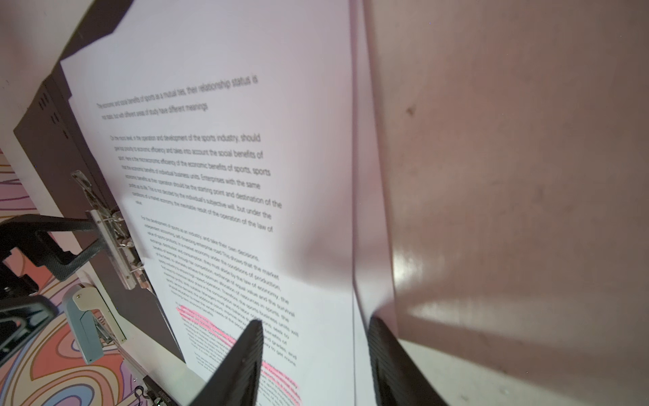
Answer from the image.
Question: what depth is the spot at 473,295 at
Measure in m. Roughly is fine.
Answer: 0.07

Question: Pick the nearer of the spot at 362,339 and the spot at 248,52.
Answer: spot at 248,52

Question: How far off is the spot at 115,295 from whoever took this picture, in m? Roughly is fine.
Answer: 0.38

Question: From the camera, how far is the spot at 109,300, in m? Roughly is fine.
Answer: 0.44

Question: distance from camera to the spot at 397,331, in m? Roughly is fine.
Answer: 0.09

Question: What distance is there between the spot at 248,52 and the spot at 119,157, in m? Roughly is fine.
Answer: 0.15

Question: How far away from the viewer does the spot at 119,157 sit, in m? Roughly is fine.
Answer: 0.17

